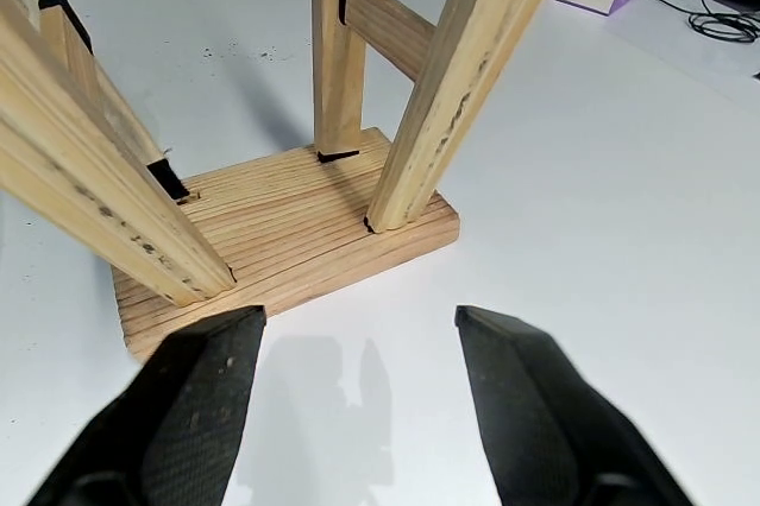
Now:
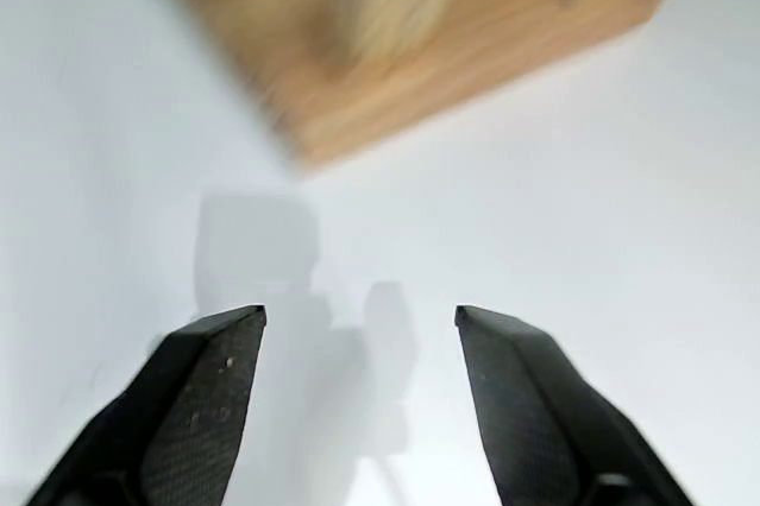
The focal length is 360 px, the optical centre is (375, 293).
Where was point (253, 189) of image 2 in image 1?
[260, 373]
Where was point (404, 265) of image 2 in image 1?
[362, 417]
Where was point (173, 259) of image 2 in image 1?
hidden
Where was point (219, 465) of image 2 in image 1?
on the gripper
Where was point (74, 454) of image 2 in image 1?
on the gripper
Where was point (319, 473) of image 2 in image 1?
out of view
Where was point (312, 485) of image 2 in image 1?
out of view
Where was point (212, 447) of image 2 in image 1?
on the gripper
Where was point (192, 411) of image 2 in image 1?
on the gripper
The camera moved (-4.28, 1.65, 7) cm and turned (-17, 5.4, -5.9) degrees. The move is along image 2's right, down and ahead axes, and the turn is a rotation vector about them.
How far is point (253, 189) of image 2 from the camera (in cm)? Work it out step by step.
In image 1: (260, 373)
Lens distortion: small
Corrected for the turn = (260, 373) rotated by (17, -5.4, 5.9) degrees = (221, 252)
Shift in y = 252 − 189 = 63 px
Pixels from centre = 252 − 293 = -41 px
Depth = (focal length × move down − pixels from centre × move ahead) / shift = (360 × 1.65 − (-41) × 7) / 63 = (594 − (-287)) / 63 = 881 / 63 = 14.0 cm
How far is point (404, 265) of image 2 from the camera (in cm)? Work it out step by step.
In image 1: (362, 417)
Lens distortion: small
Corrected for the turn = (362, 417) rotated by (17, -5.4, 5.9) degrees = (322, 303)
Shift in x = 322 − 404 = -82 px
Pixels from centre = 322 − 375 = -53 px
Depth = (focal length × move right − pixels from centre × move ahead) / shift = (360 × (-4.28) − (-53) × 7) / (-82) = (-1540.8 − (-371)) / (-82) = -1169.8 / (-82) = 14.3 cm
